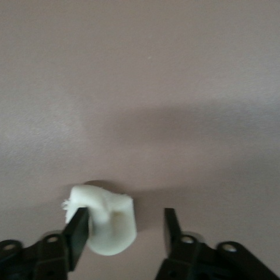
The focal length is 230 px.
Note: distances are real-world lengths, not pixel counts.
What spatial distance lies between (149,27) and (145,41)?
0.011m

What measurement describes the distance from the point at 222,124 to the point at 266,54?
0.215ft

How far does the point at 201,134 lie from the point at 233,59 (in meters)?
0.064

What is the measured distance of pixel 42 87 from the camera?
17.4 centimetres

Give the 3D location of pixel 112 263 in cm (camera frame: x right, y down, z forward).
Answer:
(-2.3, 10.2, 18.3)

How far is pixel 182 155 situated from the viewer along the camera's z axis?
18.1 centimetres

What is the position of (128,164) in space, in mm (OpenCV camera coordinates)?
(-10, 20, 180)

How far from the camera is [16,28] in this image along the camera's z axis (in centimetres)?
17.1

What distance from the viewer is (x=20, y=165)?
0.176 meters

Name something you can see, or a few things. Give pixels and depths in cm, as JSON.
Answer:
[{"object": "bun", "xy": [103, 219], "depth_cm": 15.0}]

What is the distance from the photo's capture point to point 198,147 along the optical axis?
181 millimetres

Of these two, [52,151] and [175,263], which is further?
[52,151]

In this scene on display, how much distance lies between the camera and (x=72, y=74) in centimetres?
17.4

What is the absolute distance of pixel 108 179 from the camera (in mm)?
180

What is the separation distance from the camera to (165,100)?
17.8 cm

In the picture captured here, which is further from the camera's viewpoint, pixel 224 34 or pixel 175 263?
pixel 224 34
